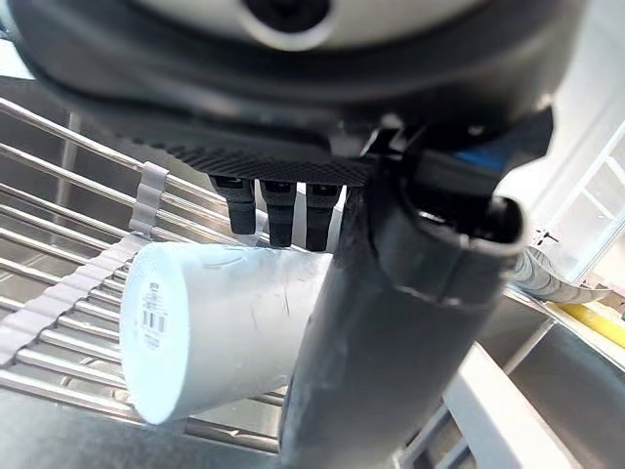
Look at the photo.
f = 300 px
Give the depth of the spot at pixel column 469, row 430 relative to the camera.
A: 5.8 inches
B: 16.8 inches
C: 9.9 inches
D: 3.4 inches
A
Out of the spot at pixel column 191, row 263 and the spot at pixel column 69, row 332, which one is the farther away?
A: the spot at pixel column 69, row 332
B: the spot at pixel column 191, row 263
A
The spot at pixel column 117, row 134 and the spot at pixel column 69, row 332: distance?
A: 6.2 inches
B: 11.0 inches
A
Please determine how far apart the spot at pixel column 191, row 263 and the spot at pixel column 469, row 430 are.
A: 6.0 inches
B: 13.0 inches
C: 28.4 inches
A
Distance of the spot at pixel column 358, row 69 from the lens?
A: 0.7 inches
B: 0.5 inches
C: 1.7 inches
D: 1.1 inches
C
Give me the range from the camera to the spot at pixel column 117, row 134.
A: 4.7 inches
B: 1.0 inches
C: 10.0 inches
D: 2.2 inches
D
How much is the distance from the spot at pixel column 315, row 407 to the spot at pixel column 119, row 126?
A: 12.1 inches
B: 2.8 inches
C: 5.9 inches
D: 1.4 inches
B
